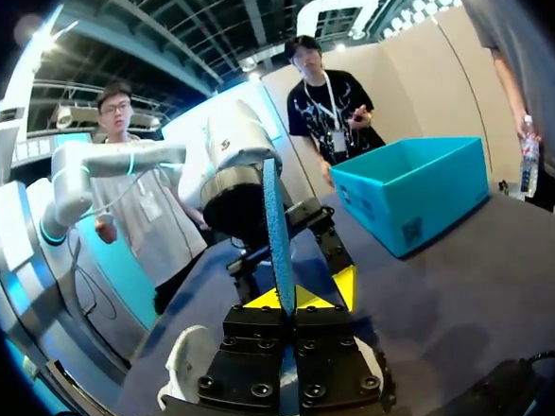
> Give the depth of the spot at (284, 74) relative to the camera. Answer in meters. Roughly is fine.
Maybe 1.69 meters.
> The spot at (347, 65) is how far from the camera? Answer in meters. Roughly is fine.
Its depth is about 1.57 meters.
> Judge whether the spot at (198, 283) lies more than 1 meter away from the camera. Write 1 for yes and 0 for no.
0
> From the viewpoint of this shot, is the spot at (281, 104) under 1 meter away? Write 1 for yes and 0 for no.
0
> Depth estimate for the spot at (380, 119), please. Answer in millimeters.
1697 millimeters.
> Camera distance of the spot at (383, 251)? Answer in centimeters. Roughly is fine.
Maybe 34 centimeters.
